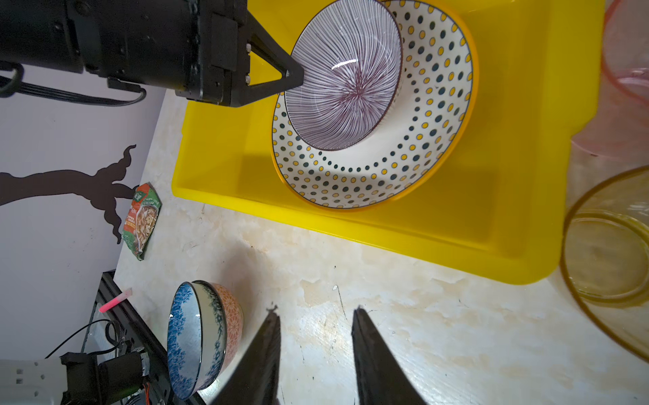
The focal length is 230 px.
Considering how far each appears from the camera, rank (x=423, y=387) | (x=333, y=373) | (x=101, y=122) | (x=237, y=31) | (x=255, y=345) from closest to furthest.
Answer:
(x=255, y=345), (x=237, y=31), (x=423, y=387), (x=333, y=373), (x=101, y=122)

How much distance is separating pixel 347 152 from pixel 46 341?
84.7 cm

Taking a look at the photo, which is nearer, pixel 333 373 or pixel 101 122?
pixel 333 373

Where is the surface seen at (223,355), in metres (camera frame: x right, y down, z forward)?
(-0.105, 0.176, 0.262)

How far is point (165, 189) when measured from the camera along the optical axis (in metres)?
0.507

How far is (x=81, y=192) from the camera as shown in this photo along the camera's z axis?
1.798 feet

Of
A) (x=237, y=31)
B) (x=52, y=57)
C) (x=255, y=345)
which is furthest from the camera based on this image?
(x=237, y=31)

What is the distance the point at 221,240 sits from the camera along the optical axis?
38.3 centimetres

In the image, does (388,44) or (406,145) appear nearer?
(388,44)

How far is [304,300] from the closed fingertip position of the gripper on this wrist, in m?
0.204

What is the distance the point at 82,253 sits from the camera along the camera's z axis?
0.573 metres

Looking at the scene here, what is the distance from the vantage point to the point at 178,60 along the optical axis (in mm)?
153

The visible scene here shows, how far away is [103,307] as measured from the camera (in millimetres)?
544

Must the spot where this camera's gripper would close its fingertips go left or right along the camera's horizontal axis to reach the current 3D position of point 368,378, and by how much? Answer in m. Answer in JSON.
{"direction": "right", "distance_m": 0.017}

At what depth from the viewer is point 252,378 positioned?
0.061 m

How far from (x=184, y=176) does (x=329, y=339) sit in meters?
0.263

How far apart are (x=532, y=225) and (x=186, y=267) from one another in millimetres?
480

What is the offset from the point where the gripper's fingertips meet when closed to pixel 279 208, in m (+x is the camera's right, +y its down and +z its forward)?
(-0.030, -0.037, 0.104)

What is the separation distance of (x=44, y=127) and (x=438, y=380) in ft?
2.592

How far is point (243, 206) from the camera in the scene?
22.3 cm

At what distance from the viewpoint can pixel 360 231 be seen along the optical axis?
158 millimetres

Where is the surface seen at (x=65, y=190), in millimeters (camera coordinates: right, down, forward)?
(-576, -4, 525)

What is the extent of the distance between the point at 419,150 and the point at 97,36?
0.232 meters

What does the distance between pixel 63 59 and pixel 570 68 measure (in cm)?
27.2

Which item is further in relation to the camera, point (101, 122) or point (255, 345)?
point (101, 122)

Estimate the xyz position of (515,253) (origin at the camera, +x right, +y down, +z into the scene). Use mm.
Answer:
(106, 30, 121)

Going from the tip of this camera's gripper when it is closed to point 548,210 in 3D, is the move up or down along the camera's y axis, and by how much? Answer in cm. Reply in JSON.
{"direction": "up", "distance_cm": 4.2}
